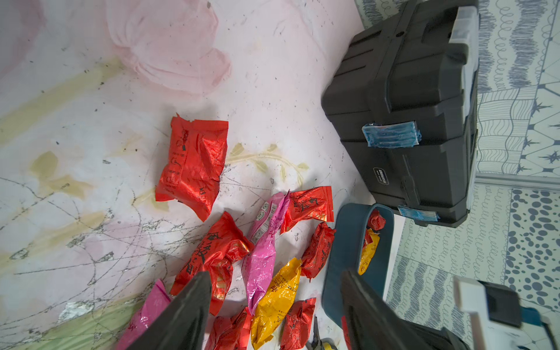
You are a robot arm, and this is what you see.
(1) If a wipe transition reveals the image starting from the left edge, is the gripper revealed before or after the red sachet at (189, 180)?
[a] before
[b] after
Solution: b
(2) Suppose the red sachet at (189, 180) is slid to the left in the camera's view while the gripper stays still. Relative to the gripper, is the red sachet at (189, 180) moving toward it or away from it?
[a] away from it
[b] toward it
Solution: a
